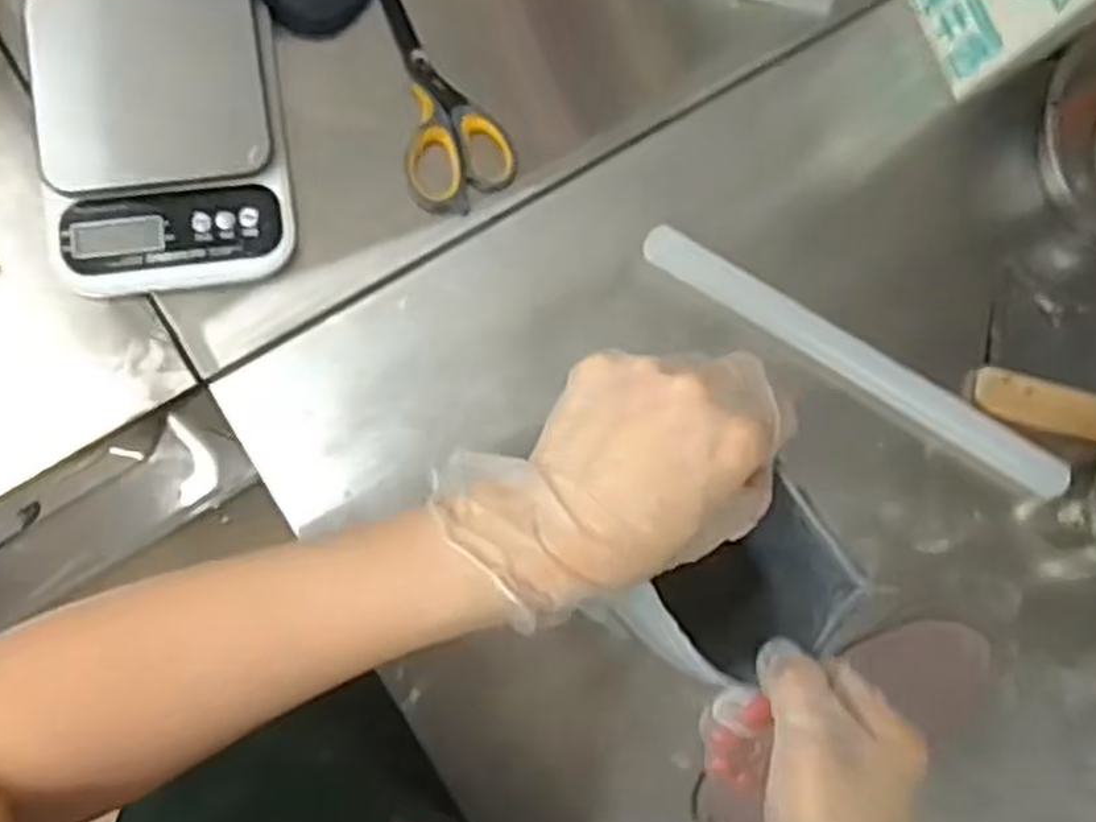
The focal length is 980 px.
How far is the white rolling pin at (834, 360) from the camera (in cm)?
66.0
